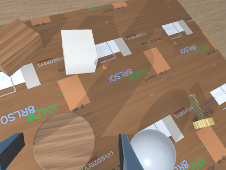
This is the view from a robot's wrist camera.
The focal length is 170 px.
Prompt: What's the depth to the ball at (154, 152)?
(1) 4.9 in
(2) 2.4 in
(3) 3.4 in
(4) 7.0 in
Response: 4

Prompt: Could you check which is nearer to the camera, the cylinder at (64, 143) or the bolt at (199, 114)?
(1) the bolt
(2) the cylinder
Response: 2

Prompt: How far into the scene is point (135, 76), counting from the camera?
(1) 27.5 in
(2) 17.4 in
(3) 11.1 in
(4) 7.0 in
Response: 3

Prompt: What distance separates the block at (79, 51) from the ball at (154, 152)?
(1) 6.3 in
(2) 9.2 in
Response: 1

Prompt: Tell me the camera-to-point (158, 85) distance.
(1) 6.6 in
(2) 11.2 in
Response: 2

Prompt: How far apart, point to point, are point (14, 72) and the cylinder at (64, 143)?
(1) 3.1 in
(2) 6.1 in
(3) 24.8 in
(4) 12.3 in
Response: 2

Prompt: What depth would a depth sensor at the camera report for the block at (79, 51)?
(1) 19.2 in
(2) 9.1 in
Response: 2

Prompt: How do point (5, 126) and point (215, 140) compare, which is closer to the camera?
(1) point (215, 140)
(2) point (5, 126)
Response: 2

